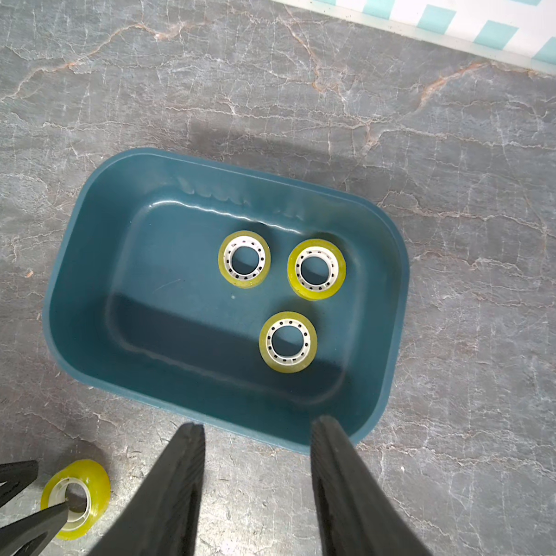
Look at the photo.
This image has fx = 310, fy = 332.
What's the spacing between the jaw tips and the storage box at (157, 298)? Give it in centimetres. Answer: 21.3
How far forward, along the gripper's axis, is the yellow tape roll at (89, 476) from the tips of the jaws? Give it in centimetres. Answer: 9.4
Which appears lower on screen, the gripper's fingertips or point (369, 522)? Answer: point (369, 522)
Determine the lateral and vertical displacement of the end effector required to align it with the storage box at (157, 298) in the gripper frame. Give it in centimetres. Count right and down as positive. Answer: -9.4, 6.0
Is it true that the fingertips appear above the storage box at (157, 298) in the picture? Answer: no
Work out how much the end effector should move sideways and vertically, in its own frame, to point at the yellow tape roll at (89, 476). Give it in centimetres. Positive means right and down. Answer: -14.0, 16.7
